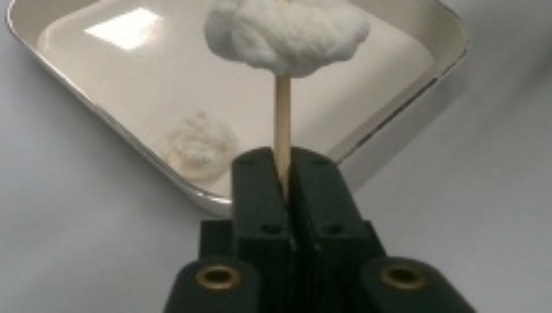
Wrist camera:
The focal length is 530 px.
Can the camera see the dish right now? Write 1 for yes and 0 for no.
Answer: 1
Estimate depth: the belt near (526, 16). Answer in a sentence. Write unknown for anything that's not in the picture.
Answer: unknown
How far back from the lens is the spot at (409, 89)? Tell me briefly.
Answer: 8.9 inches or so.
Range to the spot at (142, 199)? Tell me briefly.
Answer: 6.8 inches from the camera.
